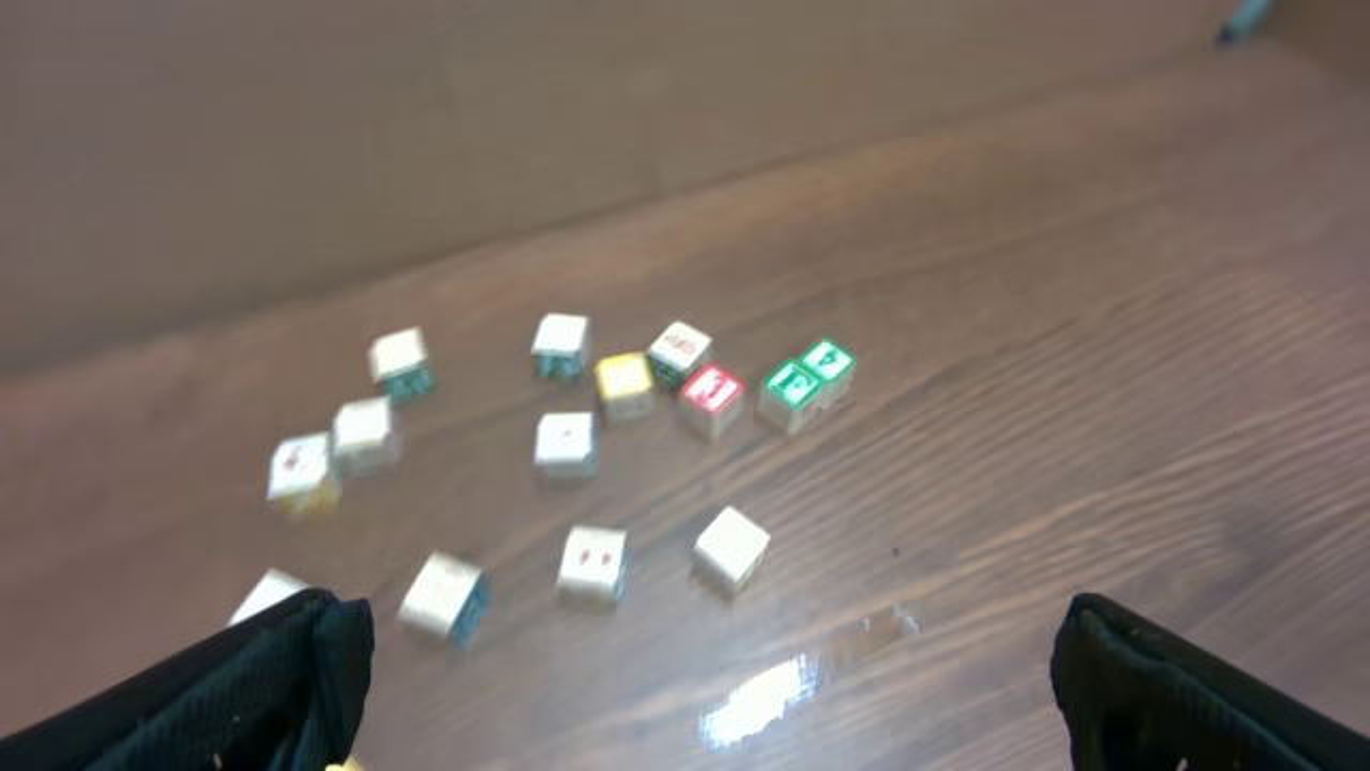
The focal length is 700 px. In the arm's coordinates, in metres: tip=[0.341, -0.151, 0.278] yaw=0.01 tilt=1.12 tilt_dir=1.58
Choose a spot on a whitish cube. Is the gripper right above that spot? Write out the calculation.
Whitish cube: at (444, 607)
Spot straight below the gripper: below the picture
Offset right in the picture ≈ -0.123 m
Offset up in the picture ≈ 0.097 m
Picture right, in the arm's axes = (cos(yaw), sin(yaw)) = (cos(0.01), sin(0.01)) = (1.000, 0.010)
Picture up, in the arm's axes = (-sin(yaw), cos(yaw)) = (-0.010, 1.000)
Move = offset right × picture right + offset up × picture up = -0.123 × (1.000, 0.010) + 0.097 × (-0.010, 1.000) = (-0.124, 0.096) m
Target = tip + move = (0.341, -0.151) + (-0.124, 0.096) = (0.217, -0.055) m
Distance to move = √((-0.124)² + 0.096²) = 0.157 m
Lined up (within 0.02 m)? 0.157 ≥ 0.02, so no
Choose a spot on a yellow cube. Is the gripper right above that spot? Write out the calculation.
Yellow cube: at (621, 371)
Spot straight below the gripper: below the picture
Offset right in the picture ≈ -0.041 m
Offset up in the picture ≈ 0.252 m
Picture right, in the arm's axes = (cos(yaw), sin(yaw)) = (cos(0.01), sin(0.01)) = (1.000, 0.010)
Picture up, in the arm's axes = (-sin(yaw), cos(yaw)) = (-0.010, 1.000)
Move = offset right × picture right + offset up × picture up = -0.041 × (1.000, 0.010) + 0.252 × (-0.010, 1.000) = (-0.044, 0.252) m
Target = tip + move = (0.341, -0.151) + (-0.044, 0.252) = (0.297, 0.101) m
Distance to move = √((-0.044)² + 0.252²) = 0.256 m
Lined up (within 0.02 m)? 0.256 ≥ 0.02, so no
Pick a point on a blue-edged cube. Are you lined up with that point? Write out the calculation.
Blue-edged cube: at (401, 373)
Spot straight below the gripper: below the picture
Offset right in the picture ≈ -0.185 m
Offset up in the picture ≈ 0.252 m
Picture right, in the arm's axes = (cos(yaw), sin(yaw)) = (cos(0.01), sin(0.01)) = (1.000, 0.010)
Picture up, in the arm's axes = (-sin(yaw), cos(yaw)) = (-0.010, 1.000)
Move = offset right × picture right + offset up × picture up = -0.185 × (1.000, 0.010) + 0.252 × (-0.010, 1.000) = (-0.188, 0.250) m
Target = tip + move = (0.341, -0.151) + (-0.188, 0.250) = (0.153, 0.099) m
Distance to move = √((-0.188)² + 0.250²) = 0.313 m
Lined up (within 0.02 m)? 0.313 ≥ 0.02, so no
